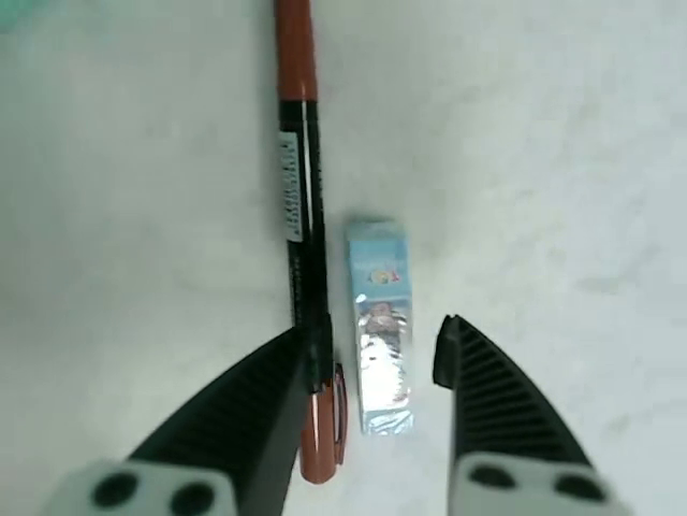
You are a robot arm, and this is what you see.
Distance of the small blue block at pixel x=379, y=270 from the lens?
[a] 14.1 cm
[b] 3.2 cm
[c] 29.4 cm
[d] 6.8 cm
[a] 14.1 cm
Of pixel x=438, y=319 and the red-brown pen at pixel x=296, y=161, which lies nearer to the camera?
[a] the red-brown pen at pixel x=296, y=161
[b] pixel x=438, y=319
[a] the red-brown pen at pixel x=296, y=161
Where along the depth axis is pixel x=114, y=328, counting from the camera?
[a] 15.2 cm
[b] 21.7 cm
[a] 15.2 cm
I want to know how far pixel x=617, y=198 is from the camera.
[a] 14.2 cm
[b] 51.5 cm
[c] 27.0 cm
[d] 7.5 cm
[a] 14.2 cm
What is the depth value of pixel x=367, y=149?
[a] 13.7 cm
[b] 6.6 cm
[a] 13.7 cm
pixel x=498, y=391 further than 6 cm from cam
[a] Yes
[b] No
[a] Yes
